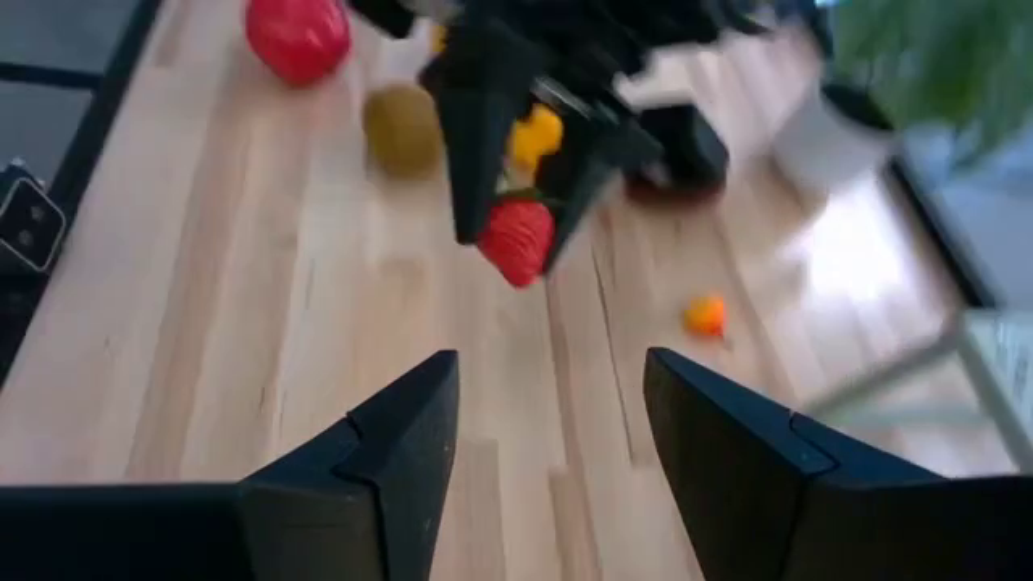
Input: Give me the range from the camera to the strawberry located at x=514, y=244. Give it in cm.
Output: 20.0
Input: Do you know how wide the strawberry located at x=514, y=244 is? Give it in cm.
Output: 2.6
